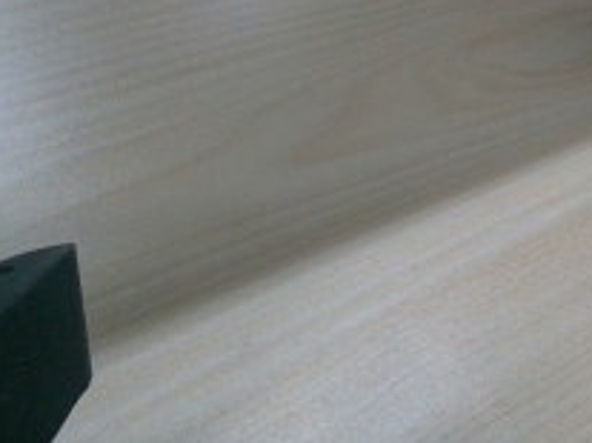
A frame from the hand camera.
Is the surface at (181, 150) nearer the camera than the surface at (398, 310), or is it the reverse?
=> surface at (398, 310)
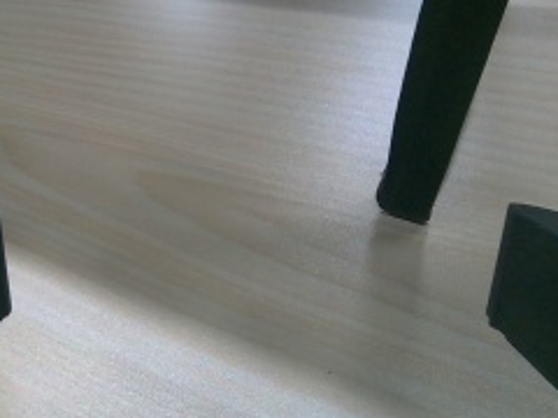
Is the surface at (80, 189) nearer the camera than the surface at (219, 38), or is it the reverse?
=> surface at (80, 189)
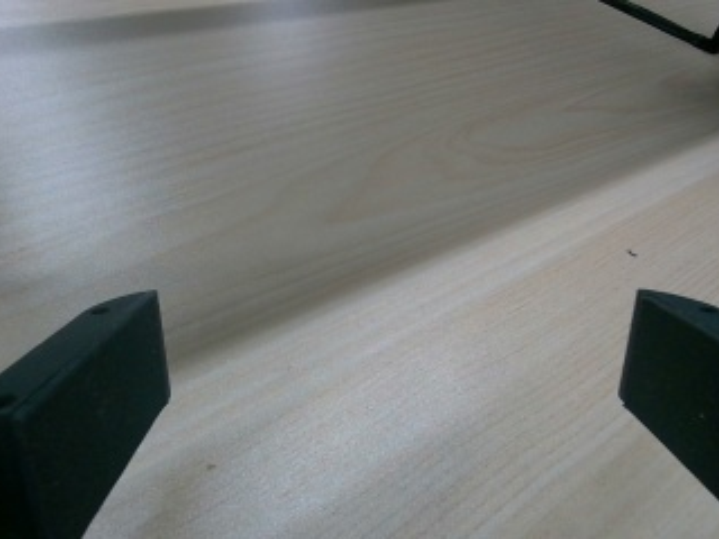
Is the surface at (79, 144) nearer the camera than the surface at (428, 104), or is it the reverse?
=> surface at (79, 144)
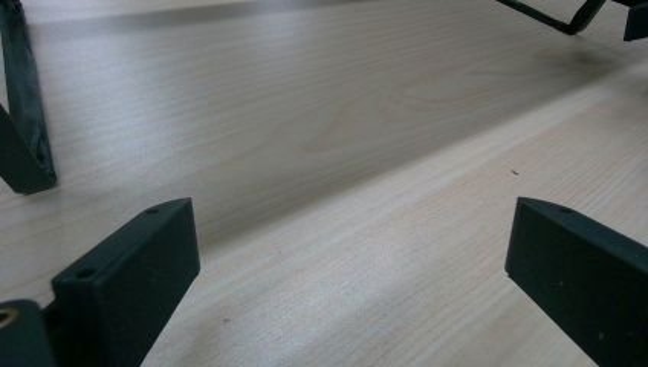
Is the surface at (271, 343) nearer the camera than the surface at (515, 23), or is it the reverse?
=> surface at (271, 343)
